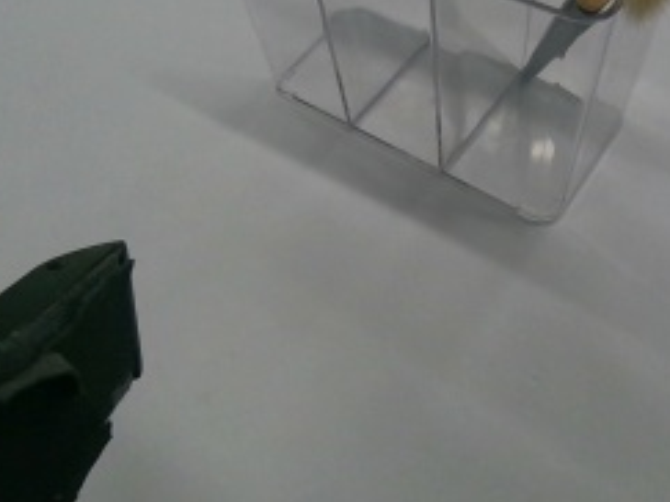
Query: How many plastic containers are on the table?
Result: One
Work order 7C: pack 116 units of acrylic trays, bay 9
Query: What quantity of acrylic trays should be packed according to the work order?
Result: 116 units
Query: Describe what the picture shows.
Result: A clear plastic holder with dividers stands on a pale surface near the top, with a tan-tipped item partly visible at its upper right, and a dark gripper finger reaches in from the lower left.
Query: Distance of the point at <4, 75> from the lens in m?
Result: In this image, the depth of the point at <4, 75> is roughly 0.284m.
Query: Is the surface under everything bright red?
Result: No, it's a pale grey or white.
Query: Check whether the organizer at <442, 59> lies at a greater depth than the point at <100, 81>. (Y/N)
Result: N
